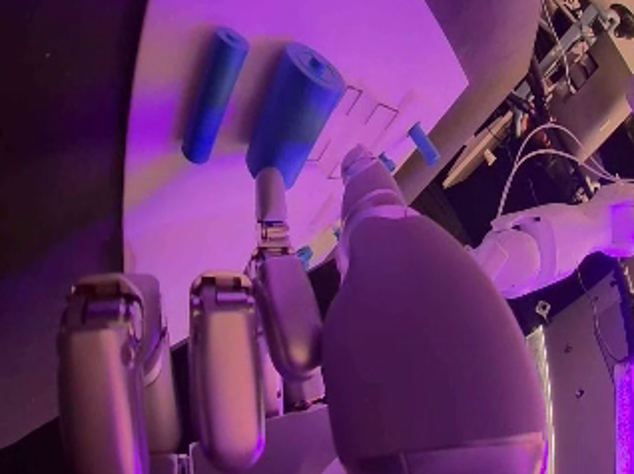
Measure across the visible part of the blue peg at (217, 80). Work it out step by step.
True span ~ 4.8 cm
Edges: (190, 159), (235, 31)
Span in the image = sqrt((235 - 190)**2 + (159 - 31)**2) = 136 px
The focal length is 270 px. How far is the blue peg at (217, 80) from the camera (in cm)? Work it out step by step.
Distance from the camera = focal length * true span / span in the image = 270 * 4.8 / 136 = 9.5 cm
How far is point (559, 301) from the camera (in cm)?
247.5
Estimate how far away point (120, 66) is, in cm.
7.2
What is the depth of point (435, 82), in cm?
24.6
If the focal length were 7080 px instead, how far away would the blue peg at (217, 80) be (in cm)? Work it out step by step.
Distance from the camera = focal length * true span / span in the image = 7080 * 4.8 / 136 = 249.9 cm
